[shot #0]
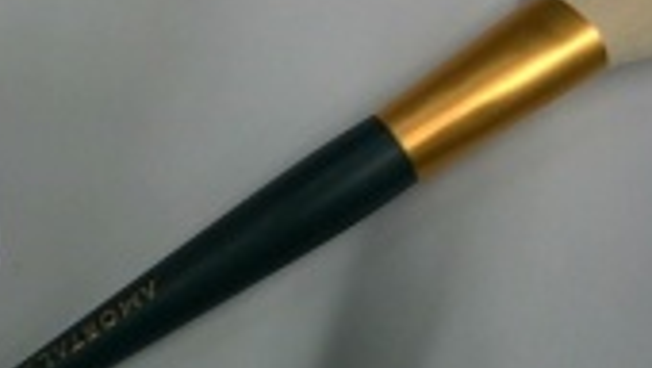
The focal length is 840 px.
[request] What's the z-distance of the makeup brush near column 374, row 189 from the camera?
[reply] 16.6 centimeters
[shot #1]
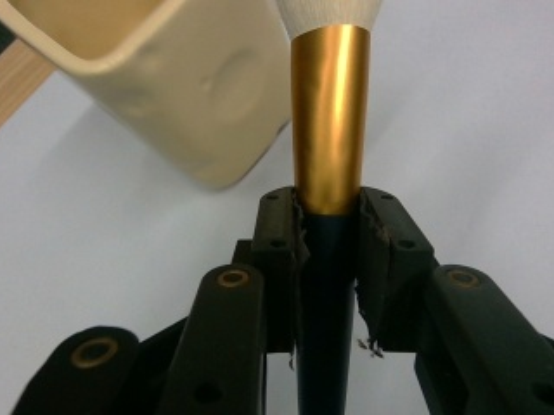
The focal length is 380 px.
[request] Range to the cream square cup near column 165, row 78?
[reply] 13.1 centimeters
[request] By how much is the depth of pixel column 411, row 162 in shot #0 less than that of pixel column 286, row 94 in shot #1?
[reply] 3.2 centimeters
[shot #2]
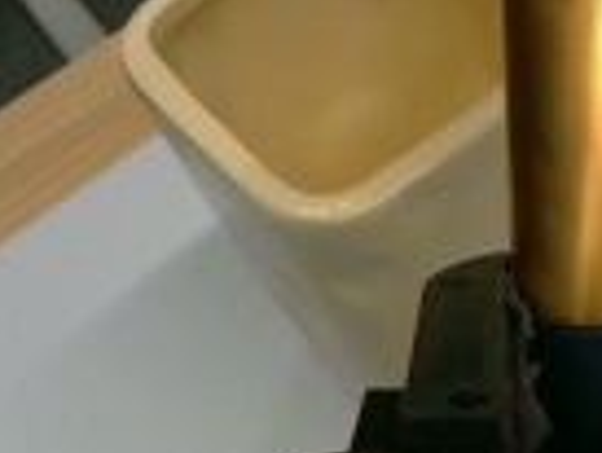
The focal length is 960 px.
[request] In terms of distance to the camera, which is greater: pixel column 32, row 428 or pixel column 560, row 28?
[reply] pixel column 32, row 428
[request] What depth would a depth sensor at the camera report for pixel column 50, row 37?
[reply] 154.5 centimeters
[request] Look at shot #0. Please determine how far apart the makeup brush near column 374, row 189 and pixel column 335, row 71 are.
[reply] 3.2 centimeters
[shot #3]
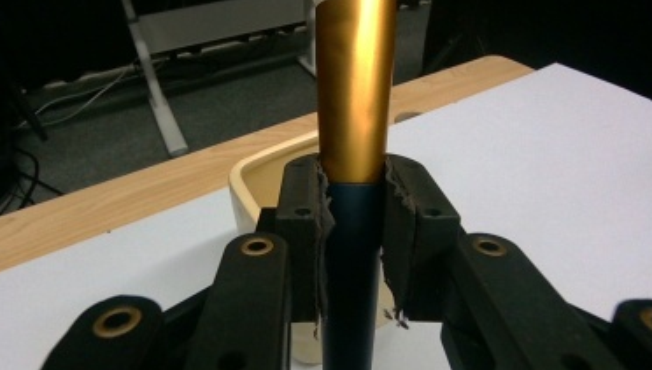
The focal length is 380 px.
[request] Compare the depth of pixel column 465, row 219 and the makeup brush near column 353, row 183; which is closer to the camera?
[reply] the makeup brush near column 353, row 183
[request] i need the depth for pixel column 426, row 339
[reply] 24.9 centimeters
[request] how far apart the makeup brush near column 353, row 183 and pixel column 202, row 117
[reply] 160.5 centimeters
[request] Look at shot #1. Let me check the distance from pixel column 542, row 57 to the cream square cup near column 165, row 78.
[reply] 19.9 centimeters
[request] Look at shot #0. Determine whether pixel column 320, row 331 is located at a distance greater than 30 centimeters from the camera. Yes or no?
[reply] no
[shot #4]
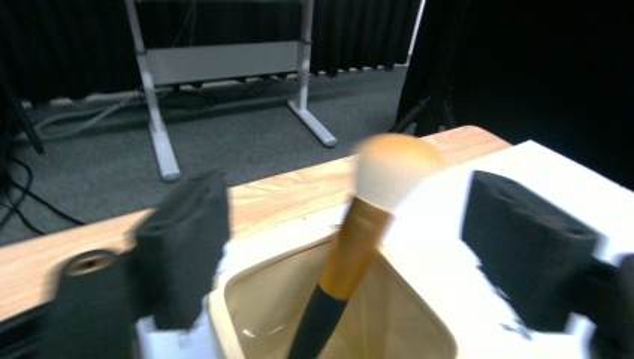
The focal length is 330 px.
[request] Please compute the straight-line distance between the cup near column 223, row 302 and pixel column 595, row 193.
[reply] 47.2 centimeters
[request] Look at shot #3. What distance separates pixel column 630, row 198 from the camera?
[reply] 34.3 centimeters
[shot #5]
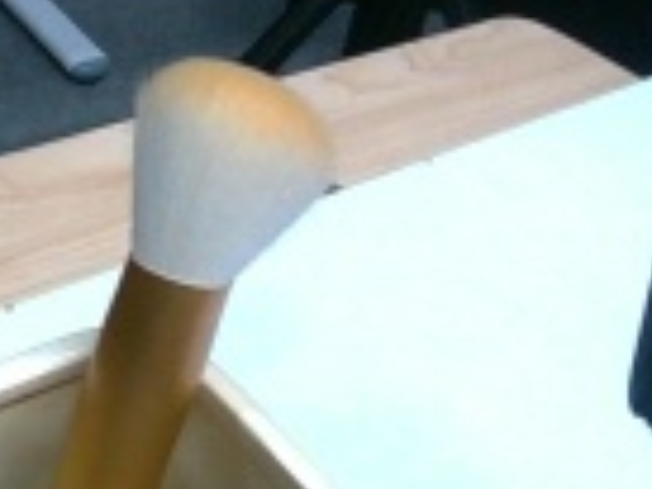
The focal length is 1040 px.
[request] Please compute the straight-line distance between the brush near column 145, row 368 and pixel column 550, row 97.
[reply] 42.9 centimeters
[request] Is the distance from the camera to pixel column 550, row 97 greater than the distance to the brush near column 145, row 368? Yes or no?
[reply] yes
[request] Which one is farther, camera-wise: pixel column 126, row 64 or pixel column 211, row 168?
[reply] pixel column 126, row 64
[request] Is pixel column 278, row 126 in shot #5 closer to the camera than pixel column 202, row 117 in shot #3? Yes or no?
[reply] yes
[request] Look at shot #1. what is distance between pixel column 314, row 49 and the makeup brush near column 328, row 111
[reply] 1.4 centimeters
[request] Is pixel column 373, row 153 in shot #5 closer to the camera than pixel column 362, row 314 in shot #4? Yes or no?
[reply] no
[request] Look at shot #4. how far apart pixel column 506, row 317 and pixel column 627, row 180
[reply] 81.4 centimeters
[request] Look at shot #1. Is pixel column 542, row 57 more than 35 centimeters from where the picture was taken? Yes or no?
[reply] no
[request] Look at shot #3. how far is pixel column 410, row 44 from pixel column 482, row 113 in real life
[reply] 181.3 centimeters
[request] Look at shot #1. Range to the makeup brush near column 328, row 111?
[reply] 8.4 centimeters
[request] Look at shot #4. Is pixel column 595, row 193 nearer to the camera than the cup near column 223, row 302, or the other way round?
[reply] the cup near column 223, row 302
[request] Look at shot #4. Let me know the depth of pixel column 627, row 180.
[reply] 78.7 centimeters
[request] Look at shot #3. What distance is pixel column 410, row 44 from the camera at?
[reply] 209.9 centimeters
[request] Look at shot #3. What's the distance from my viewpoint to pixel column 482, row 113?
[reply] 44.8 centimeters
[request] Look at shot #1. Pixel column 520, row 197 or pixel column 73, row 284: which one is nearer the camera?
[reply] pixel column 520, row 197
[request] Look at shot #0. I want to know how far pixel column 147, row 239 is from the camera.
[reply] 17.7 centimeters
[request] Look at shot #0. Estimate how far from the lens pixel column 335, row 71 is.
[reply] 18.4 centimeters
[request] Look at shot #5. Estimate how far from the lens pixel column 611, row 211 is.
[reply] 45.8 centimeters
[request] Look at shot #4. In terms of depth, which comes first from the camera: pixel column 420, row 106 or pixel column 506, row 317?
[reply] pixel column 506, row 317
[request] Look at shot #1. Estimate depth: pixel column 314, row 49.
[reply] 8.1 centimeters
